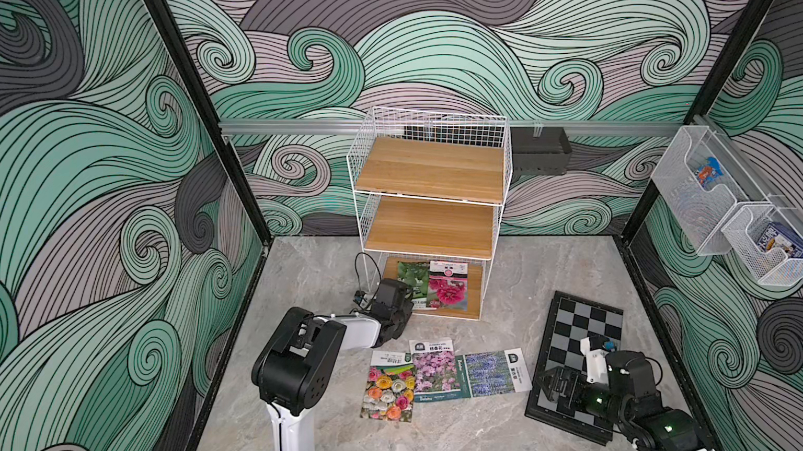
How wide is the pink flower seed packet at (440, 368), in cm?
13.5
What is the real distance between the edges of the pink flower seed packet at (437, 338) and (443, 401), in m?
0.159
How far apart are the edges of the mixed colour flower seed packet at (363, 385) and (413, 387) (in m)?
0.118
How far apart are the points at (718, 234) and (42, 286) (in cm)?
116.3
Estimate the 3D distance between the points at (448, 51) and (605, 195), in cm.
64.3
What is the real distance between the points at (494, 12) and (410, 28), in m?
0.181
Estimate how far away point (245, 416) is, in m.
0.871
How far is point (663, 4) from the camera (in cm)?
77.4
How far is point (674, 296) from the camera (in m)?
1.050
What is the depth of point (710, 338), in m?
0.922
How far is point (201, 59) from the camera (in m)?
0.862
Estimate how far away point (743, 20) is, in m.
0.792
